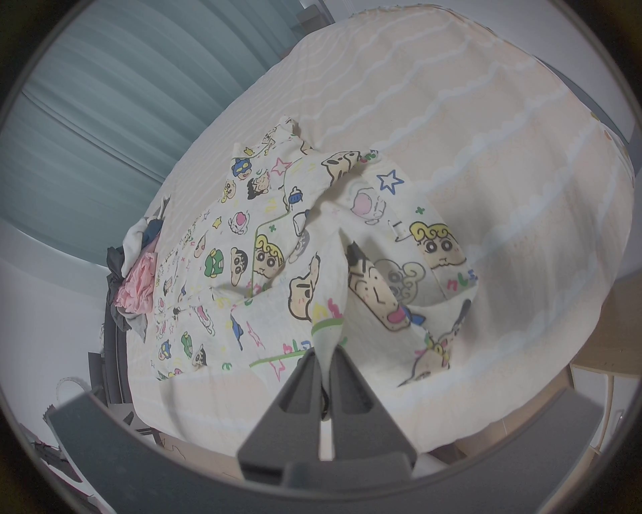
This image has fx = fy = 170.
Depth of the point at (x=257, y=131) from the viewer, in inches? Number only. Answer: 13.7
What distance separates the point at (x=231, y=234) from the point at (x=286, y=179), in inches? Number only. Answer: 5.1
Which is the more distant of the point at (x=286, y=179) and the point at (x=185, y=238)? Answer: point at (x=185, y=238)
